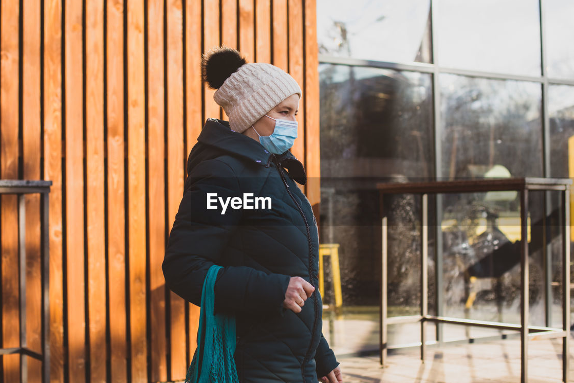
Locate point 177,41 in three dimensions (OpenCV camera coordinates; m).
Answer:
(-0.79, -1.08, 4.97)

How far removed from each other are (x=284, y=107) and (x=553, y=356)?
4.70m

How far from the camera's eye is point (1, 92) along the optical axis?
4.38 m

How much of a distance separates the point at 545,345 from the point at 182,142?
12.9ft

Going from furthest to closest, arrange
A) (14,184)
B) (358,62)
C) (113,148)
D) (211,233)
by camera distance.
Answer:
1. (358,62)
2. (113,148)
3. (14,184)
4. (211,233)

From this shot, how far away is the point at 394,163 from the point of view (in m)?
6.27

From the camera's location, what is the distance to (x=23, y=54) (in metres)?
4.46

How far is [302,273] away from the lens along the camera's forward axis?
6.35 ft

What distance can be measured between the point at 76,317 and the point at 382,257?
235 centimetres

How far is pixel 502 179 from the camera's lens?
4.59m

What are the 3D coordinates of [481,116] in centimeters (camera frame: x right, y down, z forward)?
(191, -73, 674)

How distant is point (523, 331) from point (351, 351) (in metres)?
1.74

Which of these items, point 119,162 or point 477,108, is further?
point 477,108

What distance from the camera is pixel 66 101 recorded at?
4570 mm

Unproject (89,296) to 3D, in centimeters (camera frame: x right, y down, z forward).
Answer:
(-132, 70, 457)

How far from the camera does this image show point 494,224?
6652 millimetres

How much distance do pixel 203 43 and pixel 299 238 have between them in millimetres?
3439

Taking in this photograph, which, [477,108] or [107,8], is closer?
[107,8]

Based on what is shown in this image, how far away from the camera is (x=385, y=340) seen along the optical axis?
5496 mm

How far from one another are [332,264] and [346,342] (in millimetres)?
686

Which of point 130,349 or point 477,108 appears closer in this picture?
point 130,349

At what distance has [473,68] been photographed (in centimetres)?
665

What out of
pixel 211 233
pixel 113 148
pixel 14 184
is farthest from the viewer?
pixel 113 148
